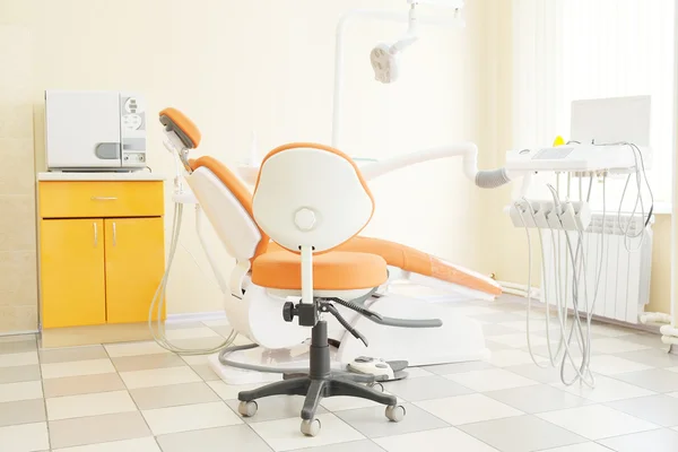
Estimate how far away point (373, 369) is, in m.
3.123
